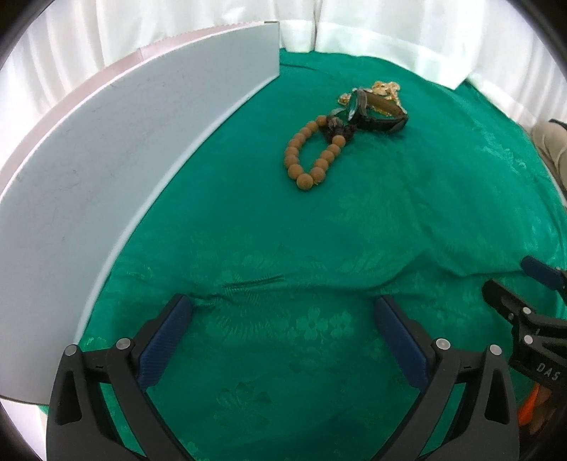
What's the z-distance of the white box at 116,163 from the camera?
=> approximately 10.3 centimetres
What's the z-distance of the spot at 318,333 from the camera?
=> approximately 10.3 centimetres
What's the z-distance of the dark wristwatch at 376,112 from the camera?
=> approximately 21.4 centimetres
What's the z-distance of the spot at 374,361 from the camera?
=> approximately 9.3 centimetres
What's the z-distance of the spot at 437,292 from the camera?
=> approximately 11.0 centimetres
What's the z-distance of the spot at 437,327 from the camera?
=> approximately 9.8 centimetres
